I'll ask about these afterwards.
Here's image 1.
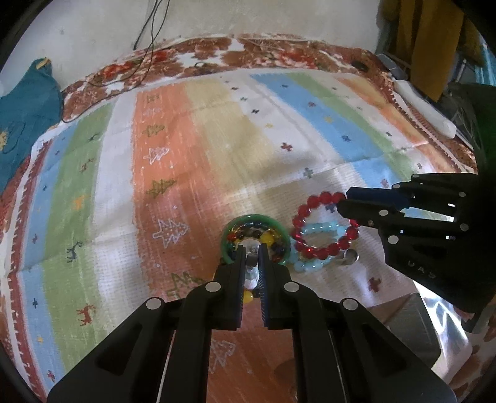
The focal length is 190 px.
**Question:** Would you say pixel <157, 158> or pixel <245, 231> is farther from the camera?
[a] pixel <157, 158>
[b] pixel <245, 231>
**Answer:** a

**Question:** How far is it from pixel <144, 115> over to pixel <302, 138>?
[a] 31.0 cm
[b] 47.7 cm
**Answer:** a

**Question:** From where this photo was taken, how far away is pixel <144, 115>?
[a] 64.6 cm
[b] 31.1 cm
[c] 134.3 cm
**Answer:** b

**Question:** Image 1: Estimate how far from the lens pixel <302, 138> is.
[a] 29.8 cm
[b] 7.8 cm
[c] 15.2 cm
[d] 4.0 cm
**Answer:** a

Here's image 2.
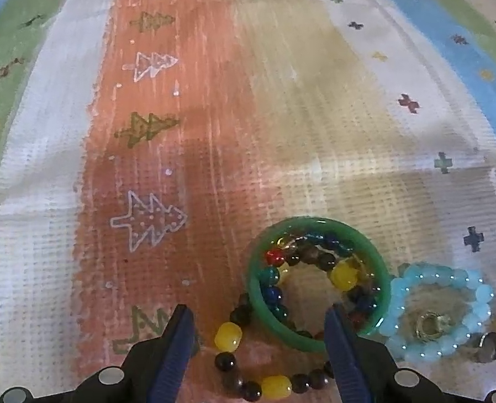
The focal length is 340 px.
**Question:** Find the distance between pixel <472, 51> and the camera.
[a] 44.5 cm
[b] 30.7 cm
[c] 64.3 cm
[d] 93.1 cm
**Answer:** b

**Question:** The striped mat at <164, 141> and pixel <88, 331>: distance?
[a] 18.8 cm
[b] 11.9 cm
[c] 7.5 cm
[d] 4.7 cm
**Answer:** b

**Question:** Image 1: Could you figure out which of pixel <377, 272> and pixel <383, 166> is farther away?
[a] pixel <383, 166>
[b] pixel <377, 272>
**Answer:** a

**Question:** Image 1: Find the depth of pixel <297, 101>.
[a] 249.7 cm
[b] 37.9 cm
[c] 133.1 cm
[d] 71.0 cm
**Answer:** b

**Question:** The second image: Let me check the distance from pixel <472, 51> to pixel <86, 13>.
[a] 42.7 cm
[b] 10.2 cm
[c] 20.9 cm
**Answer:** a

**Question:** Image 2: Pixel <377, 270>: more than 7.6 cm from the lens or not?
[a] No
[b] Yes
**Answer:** b

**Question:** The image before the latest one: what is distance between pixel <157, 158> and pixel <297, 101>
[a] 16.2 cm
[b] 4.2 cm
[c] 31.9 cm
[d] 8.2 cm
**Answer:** c

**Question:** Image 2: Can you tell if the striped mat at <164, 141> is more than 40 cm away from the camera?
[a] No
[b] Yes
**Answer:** a

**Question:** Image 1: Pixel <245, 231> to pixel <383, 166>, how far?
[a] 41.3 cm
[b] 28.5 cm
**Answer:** b

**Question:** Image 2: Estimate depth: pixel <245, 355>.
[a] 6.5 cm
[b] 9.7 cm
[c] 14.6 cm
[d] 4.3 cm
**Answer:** c

